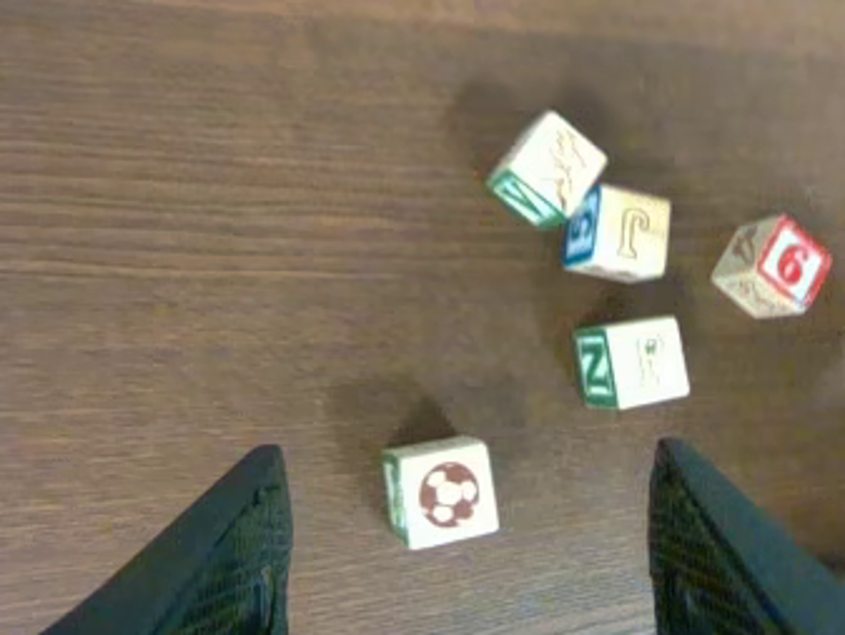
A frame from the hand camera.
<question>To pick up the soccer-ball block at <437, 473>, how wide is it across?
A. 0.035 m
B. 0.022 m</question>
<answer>A. 0.035 m</answer>
